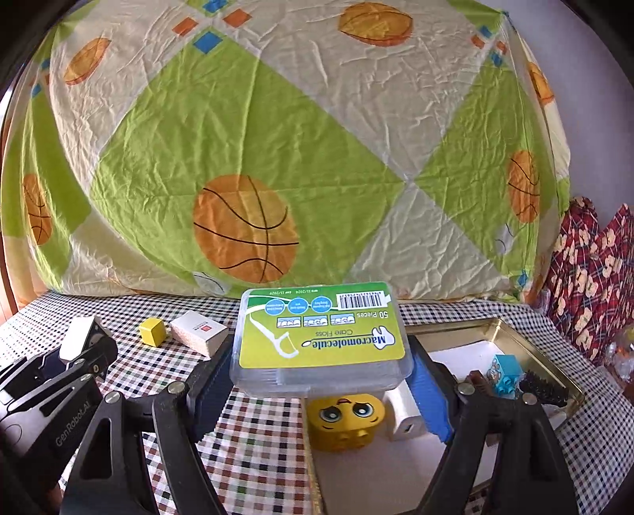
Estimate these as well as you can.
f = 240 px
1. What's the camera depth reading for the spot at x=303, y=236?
It's roughly 0.343 metres from the lens.
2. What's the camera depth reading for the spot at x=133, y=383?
It's roughly 0.193 metres from the lens.
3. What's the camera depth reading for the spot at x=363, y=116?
It's roughly 0.294 metres from the lens.
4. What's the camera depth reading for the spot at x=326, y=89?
It's roughly 0.274 metres from the lens.
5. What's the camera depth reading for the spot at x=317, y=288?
It's roughly 0.119 metres from the lens.
